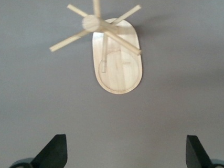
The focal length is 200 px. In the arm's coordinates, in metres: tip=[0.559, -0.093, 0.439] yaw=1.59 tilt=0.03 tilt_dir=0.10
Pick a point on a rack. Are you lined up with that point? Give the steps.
Rack: at (112, 47)
Going straight down, the gripper lands at: (135, 73)
Offset right in the image ≈ -0.066 m
Offset up in the image ≈ 0.078 m
Image right, in the arm's axes = (cos(yaw), sin(yaw)) = (cos(1.59), sin(1.59)) = (-0.019, 1.000)
Image up, in the arm's axes = (-sin(yaw), cos(yaw)) = (-1.000, -0.019)
Move = offset right · image right + offset up · image up = -0.066 · (-0.019, 1.000) + 0.078 · (-1.000, -0.019) = (-0.077, -0.067) m
Target = tip + move = (0.559, -0.093) + (-0.077, -0.067) = (0.482, -0.160) m
Distance to move = √((-0.077)² + (-0.067)²) = 0.102 m
Lined up (within 0.02 m)? 0.102 ≥ 0.02, so no
